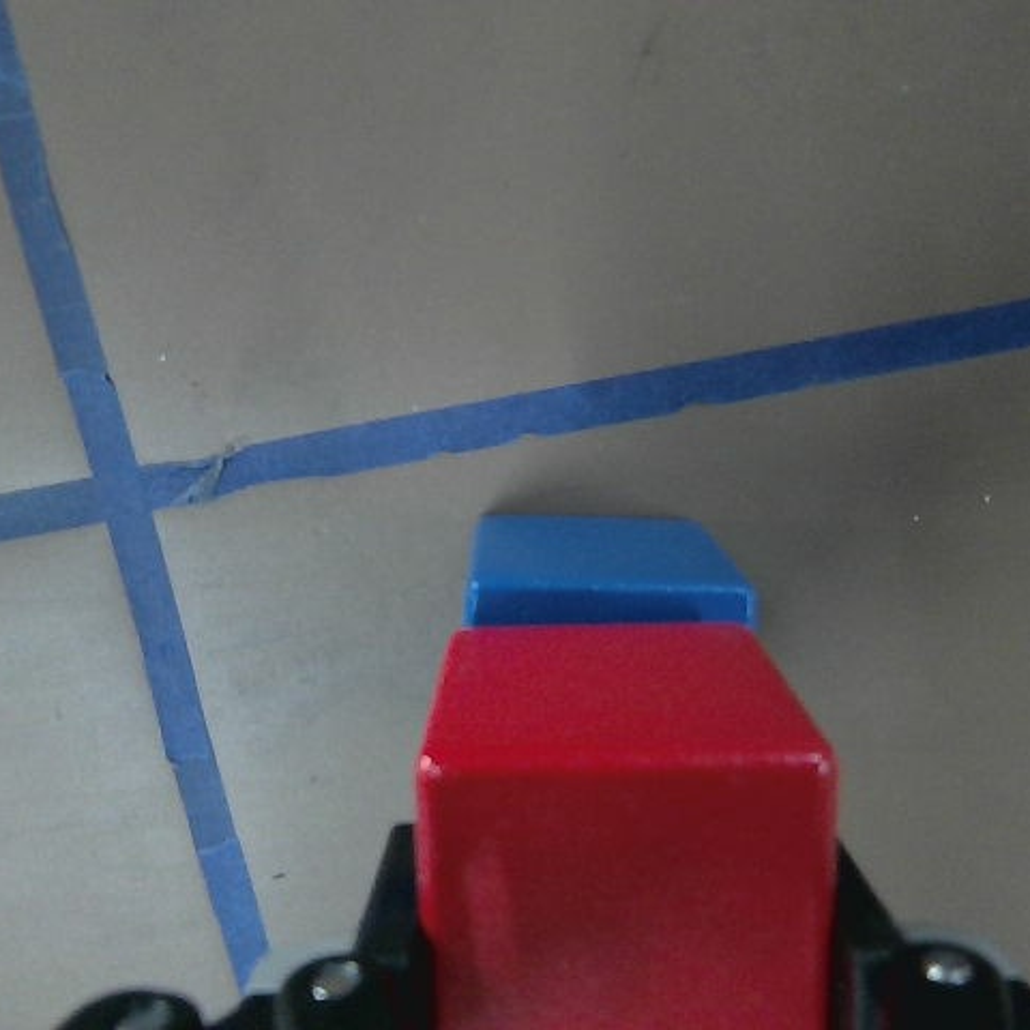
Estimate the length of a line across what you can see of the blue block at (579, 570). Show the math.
Actual span ≈ 4.8 cm
Endpoints: (471, 570), (739, 572)
Apparent span = sqrt((739 - 471)^2 + (572 - 570)^2) = 268 px
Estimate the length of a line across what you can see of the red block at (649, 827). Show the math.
Actual span ≈ 5.1 cm
Endpoints: (417, 827), (833, 827)
Apparent span = 833 - 417 = 416 px
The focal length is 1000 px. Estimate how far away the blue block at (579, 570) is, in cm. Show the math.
Distance = focal length * actual span / apparent span = 1000 * 4.8 / 268 = 17.9 cm
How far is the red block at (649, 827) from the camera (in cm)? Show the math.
Distance = focal length * actual span / apparent span = 1000 * 5.1 / 416 = 12.3 cm
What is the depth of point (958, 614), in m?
0.22
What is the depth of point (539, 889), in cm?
12.2
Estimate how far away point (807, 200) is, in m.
0.20
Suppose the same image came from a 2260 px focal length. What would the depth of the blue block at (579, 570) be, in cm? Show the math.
Distance = focal length * actual span / apparent span = 2260 * 4.8 / 268 = 40.5 cm
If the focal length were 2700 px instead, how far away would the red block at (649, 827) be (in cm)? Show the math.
Distance = focal length * actual span / apparent span = 2700 * 5.1 / 416 = 33.1 cm
